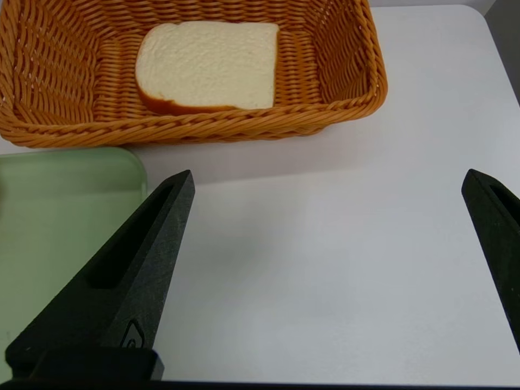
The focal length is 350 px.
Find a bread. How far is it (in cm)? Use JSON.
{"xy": [205, 60], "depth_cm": 33.5}
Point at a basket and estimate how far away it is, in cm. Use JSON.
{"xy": [65, 103], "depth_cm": 30.8}
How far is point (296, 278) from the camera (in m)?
0.31
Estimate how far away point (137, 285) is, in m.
0.07
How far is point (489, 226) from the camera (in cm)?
9.9
